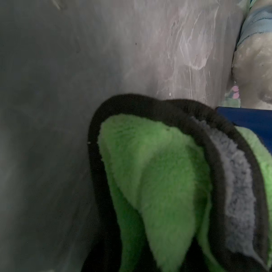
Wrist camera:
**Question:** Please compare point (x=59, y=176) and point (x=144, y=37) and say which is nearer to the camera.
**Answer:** point (x=59, y=176)

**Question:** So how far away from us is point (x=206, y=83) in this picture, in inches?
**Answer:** 7.7 inches

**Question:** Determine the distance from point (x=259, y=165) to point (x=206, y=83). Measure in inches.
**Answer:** 6.5 inches

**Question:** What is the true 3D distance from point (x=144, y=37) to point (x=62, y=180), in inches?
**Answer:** 3.6 inches

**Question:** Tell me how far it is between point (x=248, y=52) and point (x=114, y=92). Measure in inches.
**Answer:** 11.0 inches

